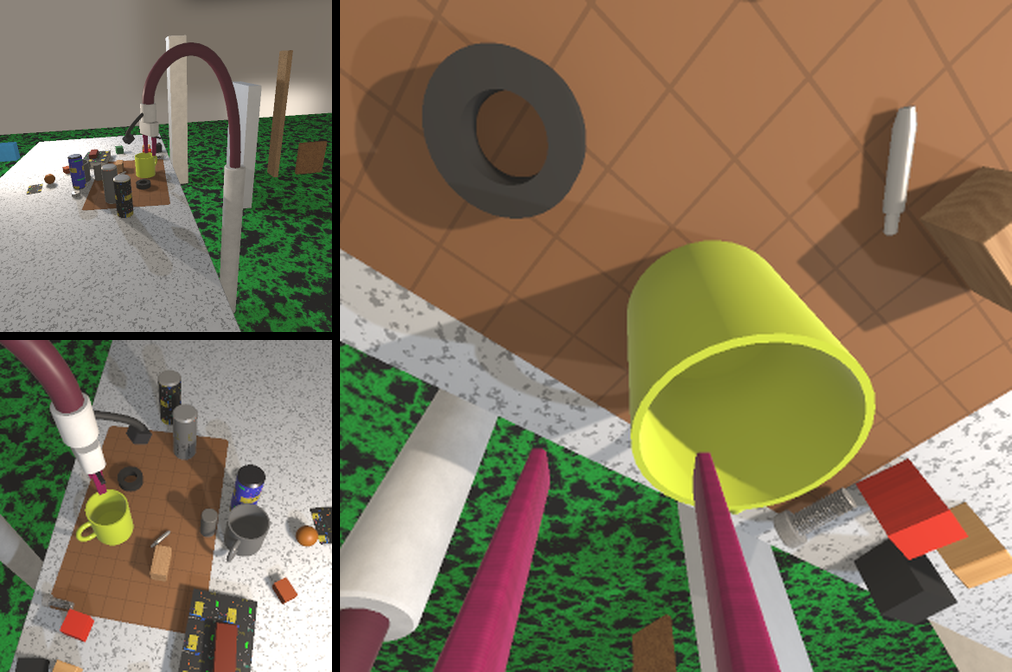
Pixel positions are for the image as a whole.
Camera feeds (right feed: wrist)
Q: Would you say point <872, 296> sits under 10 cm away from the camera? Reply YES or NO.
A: NO
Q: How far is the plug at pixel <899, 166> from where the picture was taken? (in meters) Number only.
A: 0.175
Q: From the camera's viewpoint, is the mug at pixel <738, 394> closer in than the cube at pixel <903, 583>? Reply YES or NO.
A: YES
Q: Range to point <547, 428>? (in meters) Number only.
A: 0.239
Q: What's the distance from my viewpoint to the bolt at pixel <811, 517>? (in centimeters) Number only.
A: 29.3
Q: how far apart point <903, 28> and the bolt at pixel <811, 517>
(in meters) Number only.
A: 0.285
